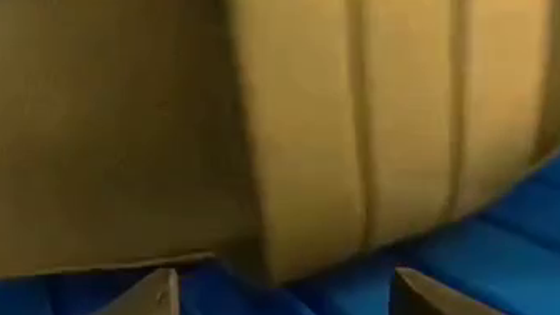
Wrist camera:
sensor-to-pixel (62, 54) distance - 13 cm.
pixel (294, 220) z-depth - 14 cm.
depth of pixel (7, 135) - 13 cm.
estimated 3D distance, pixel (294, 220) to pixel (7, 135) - 8 cm.
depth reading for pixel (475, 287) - 14 cm.
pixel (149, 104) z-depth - 14 cm.
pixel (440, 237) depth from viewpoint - 17 cm.
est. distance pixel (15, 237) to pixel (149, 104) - 5 cm.
